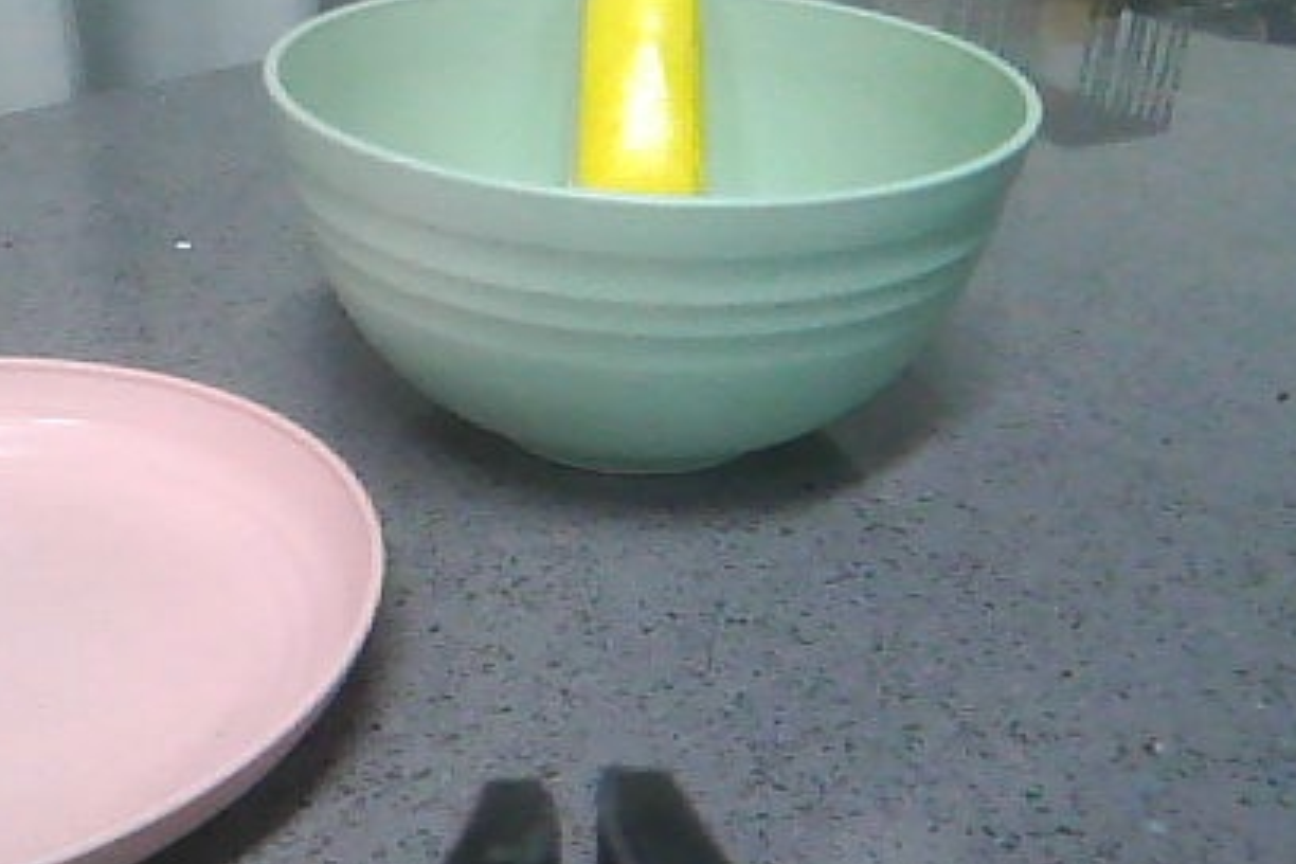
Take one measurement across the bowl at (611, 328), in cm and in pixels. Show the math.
True size: about 15.9 cm
Edges: (310, 218), (987, 240)
Size in pixels = sqrt((987 - 310)^2 + (240 - 218)^2) = 677 px
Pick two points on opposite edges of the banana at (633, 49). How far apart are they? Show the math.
True size: about 3.4 cm
Edges: (582, 49), (700, 49)
Size in pixels = 700 - 582 = 118 px
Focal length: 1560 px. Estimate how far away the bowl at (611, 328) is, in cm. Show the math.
Depth = focal length * true size / size in pixels = 1560 * 15.9 / 677 = 36.6 cm
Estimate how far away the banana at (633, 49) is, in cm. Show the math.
Depth = focal length * true size / size in pixels = 1560 * 3.4 / 118 = 44.9 cm
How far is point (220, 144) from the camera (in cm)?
64.1
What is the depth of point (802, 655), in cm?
35.3
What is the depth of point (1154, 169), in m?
0.661
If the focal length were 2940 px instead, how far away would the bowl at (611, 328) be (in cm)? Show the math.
Depth = focal length * true size / size in pixels = 2940 * 15.9 / 677 = 69.0 cm
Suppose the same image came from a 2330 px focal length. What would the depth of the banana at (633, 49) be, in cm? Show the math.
Depth = focal length * true size / size in pixels = 2330 * 3.4 / 118 = 67.1 cm
